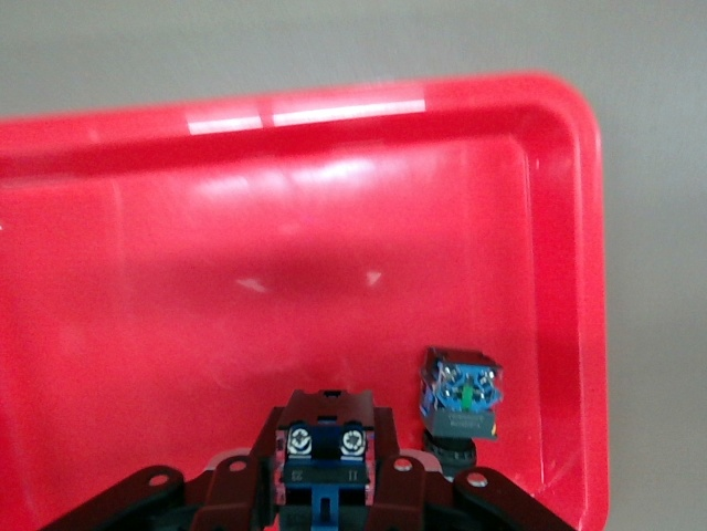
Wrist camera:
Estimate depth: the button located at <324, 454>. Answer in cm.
12.0 cm, roughly.
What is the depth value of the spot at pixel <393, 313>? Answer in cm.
Approximately 23.3 cm.
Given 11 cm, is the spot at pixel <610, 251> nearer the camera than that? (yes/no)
No
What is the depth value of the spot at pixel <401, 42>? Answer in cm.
It's about 21.5 cm away.
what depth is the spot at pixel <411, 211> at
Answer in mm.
About 226 mm from the camera.
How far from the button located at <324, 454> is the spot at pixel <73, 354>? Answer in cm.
It's about 16.8 cm.
